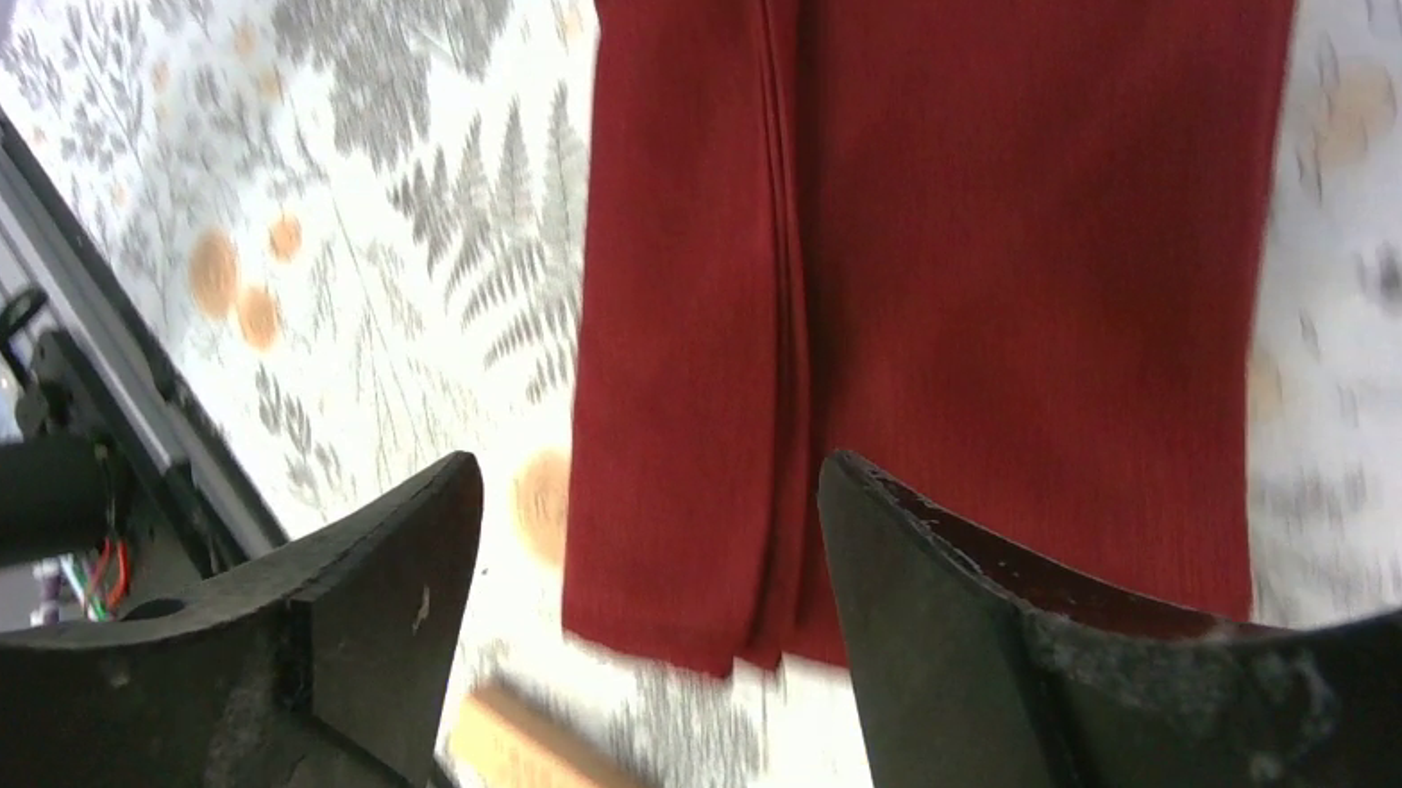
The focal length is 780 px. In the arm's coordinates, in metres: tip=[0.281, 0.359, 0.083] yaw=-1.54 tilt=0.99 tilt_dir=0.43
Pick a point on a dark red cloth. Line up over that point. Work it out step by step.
Dark red cloth: pixel (927, 195)
Where the gripper would land: (768, 443)
Offset right in the picture: about 0.037 m
Offset up in the picture: about 0.062 m
Picture right, in the arm's axes = (cos(yaw), sin(yaw)) = (cos(-1.54), sin(-1.54)) = (0.031, -1.000)
Picture up, in the arm's axes = (-sin(yaw), cos(yaw)) = (1.000, 0.031)
Move = offset right * picture right + offset up * picture up = 0.037 * (0.031, -1.000) + 0.062 * (1.000, 0.031) = (0.063, -0.035) m
Target = tip + move = (0.281, 0.359) + (0.063, -0.035) = (0.344, 0.324) m
Length of the move = sqrt(0.063^2 + (-0.035)^2) = 0.072 m
Lined up to begin with (within 0.02 m)? 0.072 >= 0.02, so no
